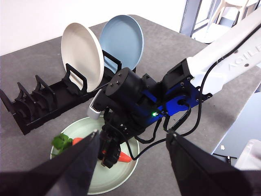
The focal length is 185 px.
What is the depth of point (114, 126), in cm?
35.5
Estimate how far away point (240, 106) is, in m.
0.60
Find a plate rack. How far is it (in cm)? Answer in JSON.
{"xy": [45, 100], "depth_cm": 53.6}
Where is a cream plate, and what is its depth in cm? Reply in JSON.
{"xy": [79, 55], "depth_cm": 58.2}
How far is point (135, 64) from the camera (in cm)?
62.2
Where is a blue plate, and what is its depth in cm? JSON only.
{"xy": [124, 39], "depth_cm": 65.5}
